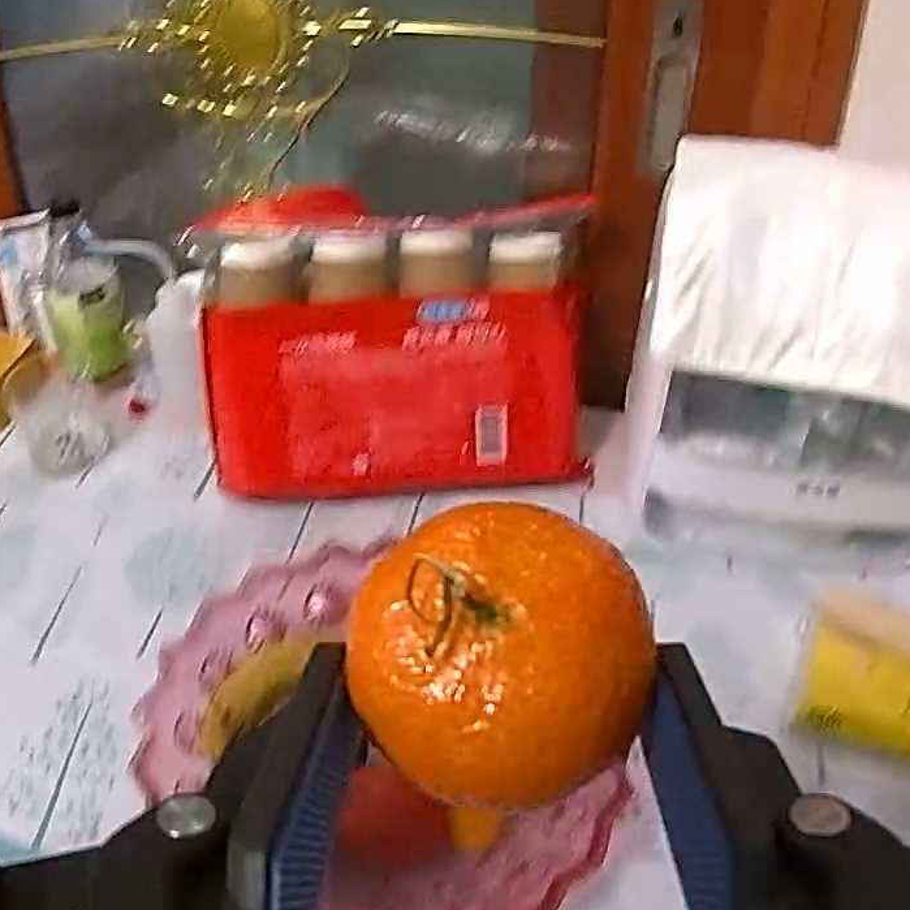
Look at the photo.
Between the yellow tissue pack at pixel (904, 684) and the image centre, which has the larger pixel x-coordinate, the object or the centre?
the object
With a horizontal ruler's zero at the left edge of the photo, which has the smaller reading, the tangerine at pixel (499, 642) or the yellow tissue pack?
the tangerine
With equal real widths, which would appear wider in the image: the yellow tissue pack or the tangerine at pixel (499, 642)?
the tangerine
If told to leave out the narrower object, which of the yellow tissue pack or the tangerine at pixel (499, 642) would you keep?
the yellow tissue pack
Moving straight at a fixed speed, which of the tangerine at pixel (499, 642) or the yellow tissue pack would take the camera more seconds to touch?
the yellow tissue pack
